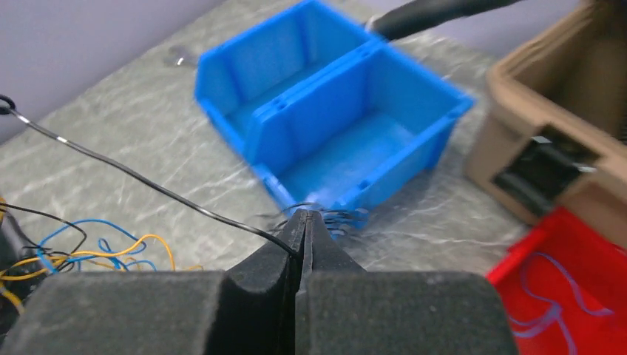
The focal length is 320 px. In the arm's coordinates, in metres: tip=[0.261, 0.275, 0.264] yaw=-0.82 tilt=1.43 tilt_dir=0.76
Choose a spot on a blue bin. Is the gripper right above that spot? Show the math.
Blue bin: at (336, 115)
Spot straight below the gripper: (334, 311)
Error right in the image ≈ 0.011 m
Error up in the image ≈ 0.254 m
Image right, in the arm's axes = (cos(yaw), sin(yaw)) = (cos(-0.82), sin(-0.82)) = (0.682, -0.731)
Image up, in the arm's axes = (-sin(yaw), cos(yaw)) = (0.731, 0.682)
Move = error right × image right + error up × image up = 0.011 × (0.682, -0.731) + 0.254 × (0.731, 0.682) = (0.193, 0.165) m
New position = tip + move = (0.261, 0.275) + (0.193, 0.165) = (0.454, 0.440) m
Distance to move = √(0.193² + 0.165²) = 0.254 m
Lined up (within 0.02 m)? 0.254 ≥ 0.02, so no
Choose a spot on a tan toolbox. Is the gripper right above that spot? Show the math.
Tan toolbox: at (547, 160)
Spot straight below the gripper: (334, 311)
Error right in the image ≈ 0.198 m
Error up in the image ≈ 0.097 m
Image right, in the arm's axes = (cos(yaw), sin(yaw)) = (cos(-0.82), sin(-0.82)) = (0.682, -0.731)
Image up, in the arm's axes = (-sin(yaw), cos(yaw)) = (0.731, 0.682)
Move = error right × image right + error up × image up = 0.198 × (0.682, -0.731) + 0.097 × (0.731, 0.682) = (0.206, -0.079) m
New position = tip + move = (0.261, 0.275) + (0.206, -0.079) = (0.467, 0.196) m
Distance to move = √(0.206² + (-0.079)²) = 0.221 m
Lined up (within 0.02 m)? 0.221 ≥ 0.02, so no
